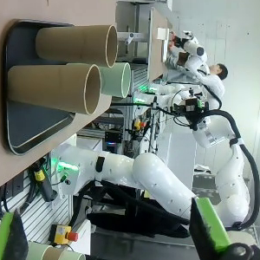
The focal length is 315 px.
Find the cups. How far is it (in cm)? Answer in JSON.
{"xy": [76, 45], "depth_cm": 59.7}
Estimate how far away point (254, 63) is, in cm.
536.3
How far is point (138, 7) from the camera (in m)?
5.226
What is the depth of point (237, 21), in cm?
531.9
